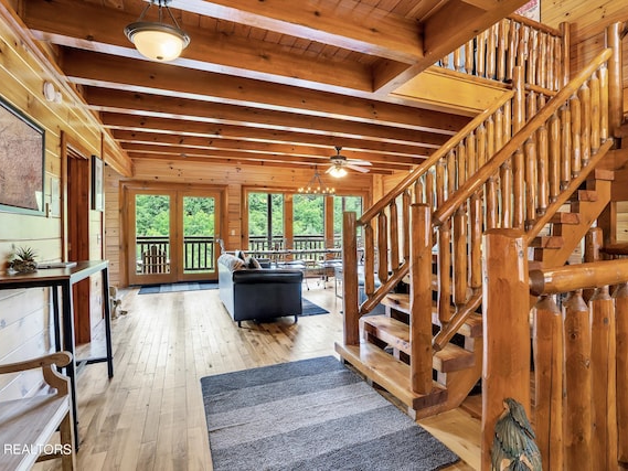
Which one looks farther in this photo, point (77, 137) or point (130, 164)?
point (130, 164)

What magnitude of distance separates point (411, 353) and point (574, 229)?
154 cm

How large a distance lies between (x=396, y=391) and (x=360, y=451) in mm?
499

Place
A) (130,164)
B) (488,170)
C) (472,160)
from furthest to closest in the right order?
(130,164), (472,160), (488,170)

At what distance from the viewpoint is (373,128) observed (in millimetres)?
4751

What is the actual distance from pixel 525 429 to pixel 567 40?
555 centimetres

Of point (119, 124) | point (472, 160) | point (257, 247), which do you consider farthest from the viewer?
point (257, 247)

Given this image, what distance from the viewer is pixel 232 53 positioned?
104 inches

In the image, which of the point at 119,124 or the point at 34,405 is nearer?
the point at 34,405

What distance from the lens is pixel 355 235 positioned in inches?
112

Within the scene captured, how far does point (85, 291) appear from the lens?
11.9ft

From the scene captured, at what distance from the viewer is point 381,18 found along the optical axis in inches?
92.7

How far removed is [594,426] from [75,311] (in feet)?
13.6

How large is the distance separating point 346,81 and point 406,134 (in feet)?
7.19

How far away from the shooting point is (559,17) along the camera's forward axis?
472 cm

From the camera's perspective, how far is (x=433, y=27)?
2425 millimetres

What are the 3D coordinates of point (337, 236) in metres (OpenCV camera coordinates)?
(0.59, 0.03, 8.68)

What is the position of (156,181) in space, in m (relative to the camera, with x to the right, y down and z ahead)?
(-3.18, -1.09, 7.12)

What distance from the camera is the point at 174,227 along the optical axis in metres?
7.38

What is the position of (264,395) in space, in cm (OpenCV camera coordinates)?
(-35, 113, 247)

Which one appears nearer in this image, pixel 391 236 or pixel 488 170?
pixel 488 170

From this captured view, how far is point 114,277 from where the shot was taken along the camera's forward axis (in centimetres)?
699

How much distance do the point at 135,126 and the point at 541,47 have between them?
4911mm
